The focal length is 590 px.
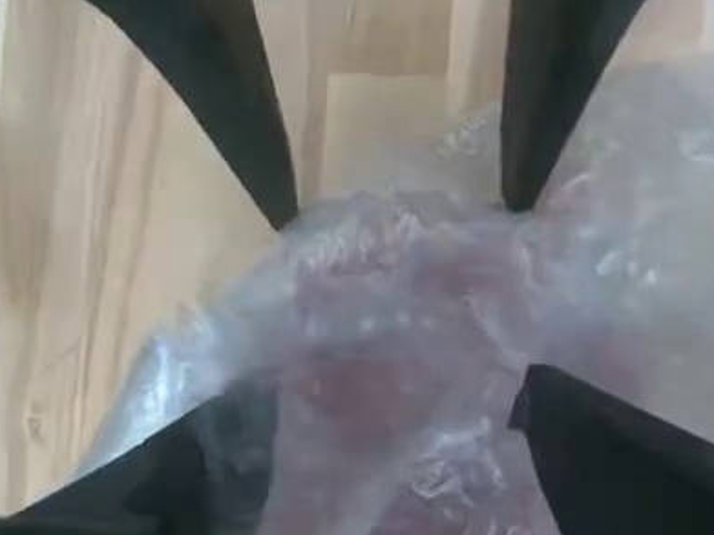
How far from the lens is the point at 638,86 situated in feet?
0.707

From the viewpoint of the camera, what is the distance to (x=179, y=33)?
0.324 ft

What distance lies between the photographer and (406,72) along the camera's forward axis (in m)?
0.223

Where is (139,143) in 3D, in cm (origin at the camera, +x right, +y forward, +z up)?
(-8.5, 23.1, 4.9)

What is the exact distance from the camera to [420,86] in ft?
0.729

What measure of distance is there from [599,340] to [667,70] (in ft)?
0.325

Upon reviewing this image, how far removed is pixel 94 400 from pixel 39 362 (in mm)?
28

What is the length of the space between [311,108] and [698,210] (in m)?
0.144

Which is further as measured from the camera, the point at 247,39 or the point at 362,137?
the point at 362,137

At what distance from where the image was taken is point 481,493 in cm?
20.1

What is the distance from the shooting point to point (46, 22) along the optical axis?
0.237 meters

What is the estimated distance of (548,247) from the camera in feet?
0.692

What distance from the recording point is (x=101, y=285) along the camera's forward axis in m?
0.230

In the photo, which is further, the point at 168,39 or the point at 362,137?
the point at 362,137

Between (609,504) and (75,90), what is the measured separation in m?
0.237

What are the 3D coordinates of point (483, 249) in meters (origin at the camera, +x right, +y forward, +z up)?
(0.043, 0.207, 0.006)

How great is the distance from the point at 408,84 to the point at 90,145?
0.126 metres

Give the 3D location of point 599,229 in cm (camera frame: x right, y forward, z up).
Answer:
(8.6, 21.2, 1.3)

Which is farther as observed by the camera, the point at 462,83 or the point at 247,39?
the point at 462,83

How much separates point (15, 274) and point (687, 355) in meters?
0.256

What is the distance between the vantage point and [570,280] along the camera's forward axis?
0.692ft
